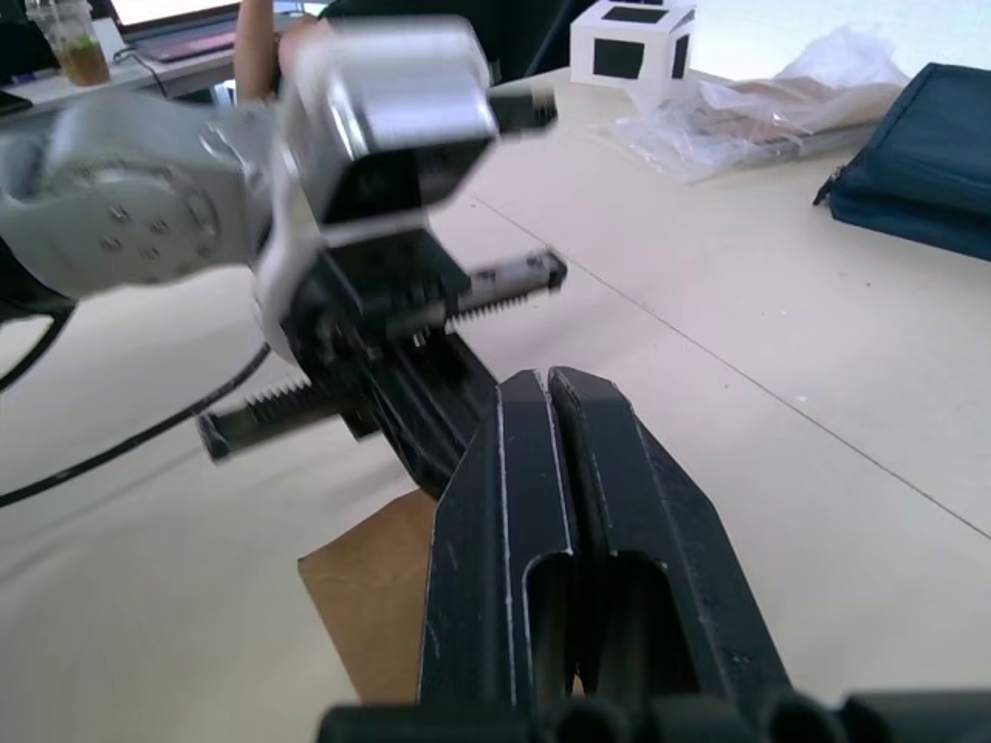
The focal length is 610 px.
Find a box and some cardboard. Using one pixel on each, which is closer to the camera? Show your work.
Box: at (624, 42), depth ≈ 66.4 cm
Cardboard: at (366, 579), depth ≈ 16.9 cm
Compare the depths: 16.9 < 66.4
Closer: cardboard
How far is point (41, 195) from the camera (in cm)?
18.1
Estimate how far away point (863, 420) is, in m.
0.293
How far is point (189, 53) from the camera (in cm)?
108.7
